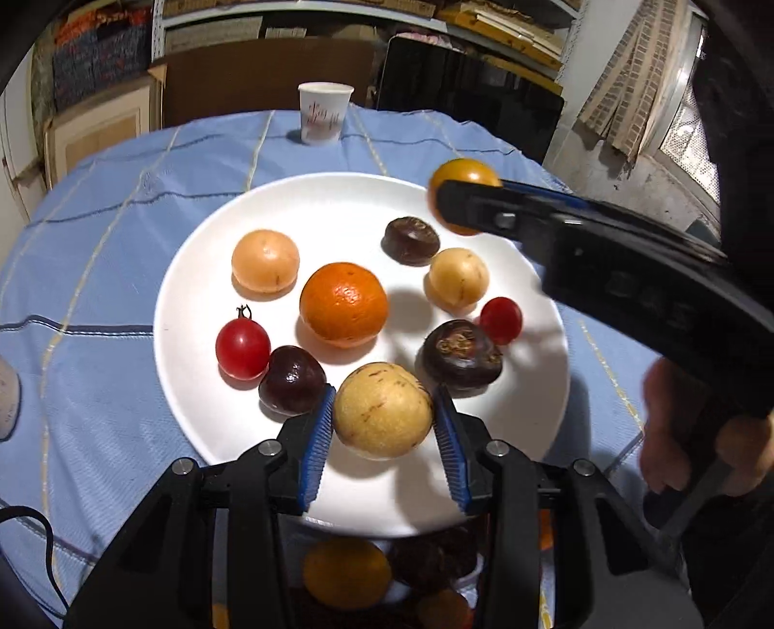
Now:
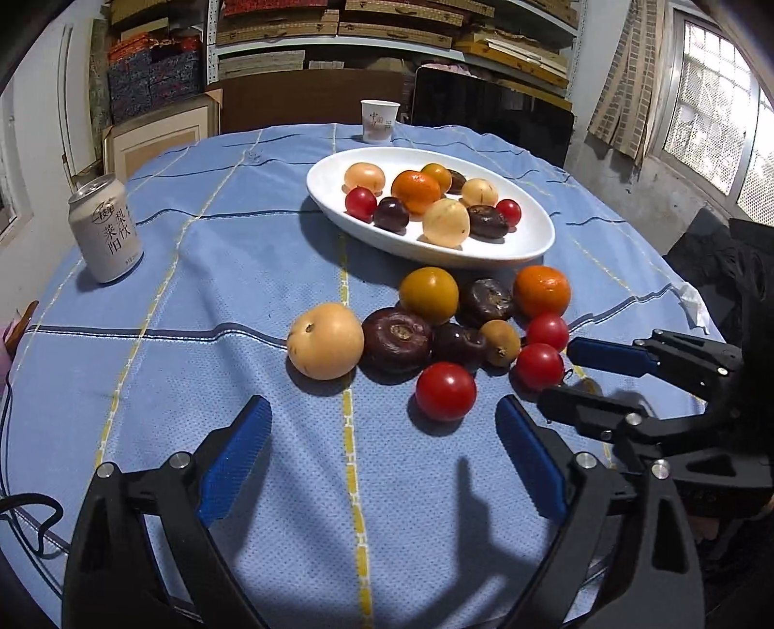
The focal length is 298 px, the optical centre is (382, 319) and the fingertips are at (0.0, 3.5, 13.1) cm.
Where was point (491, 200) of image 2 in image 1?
[476, 294]
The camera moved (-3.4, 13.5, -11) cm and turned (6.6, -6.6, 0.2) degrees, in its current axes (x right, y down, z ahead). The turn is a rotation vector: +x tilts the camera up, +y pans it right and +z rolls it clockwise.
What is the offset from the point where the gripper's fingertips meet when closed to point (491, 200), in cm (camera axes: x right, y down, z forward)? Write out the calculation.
Match in image 1: (476, 294)
Lens distortion: too large to triangulate
Depth ≈ 29.2 cm
Right of the camera ≈ 11.9 cm
Down from the camera ≈ -13.0 cm
Offset = (right, down, depth) - fingertips = (11.9, -13.0, 29.2) - (0.0, 3.5, 13.1) = (11.9, -16.5, 16.1) cm
Between the fingers? no
